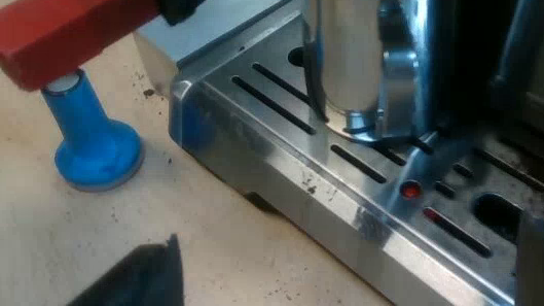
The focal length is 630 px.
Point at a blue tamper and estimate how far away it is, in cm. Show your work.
Location: (93, 136)
Edges: (54, 162), (107, 116)
Span in pixels = sqrt((107 - 54)^2 + (162 - 116)^2) = 70 px
Actual span: about 4.4 cm
Distance = focal length * actual span / span in pixels = 630 * 4.4 / 70 = 39.6 cm
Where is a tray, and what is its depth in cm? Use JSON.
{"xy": [339, 193], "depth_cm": 30.9}
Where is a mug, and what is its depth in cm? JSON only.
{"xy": [375, 28], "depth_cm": 28.4}
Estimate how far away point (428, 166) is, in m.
0.32
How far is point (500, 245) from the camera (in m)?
0.28
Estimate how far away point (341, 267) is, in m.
0.35
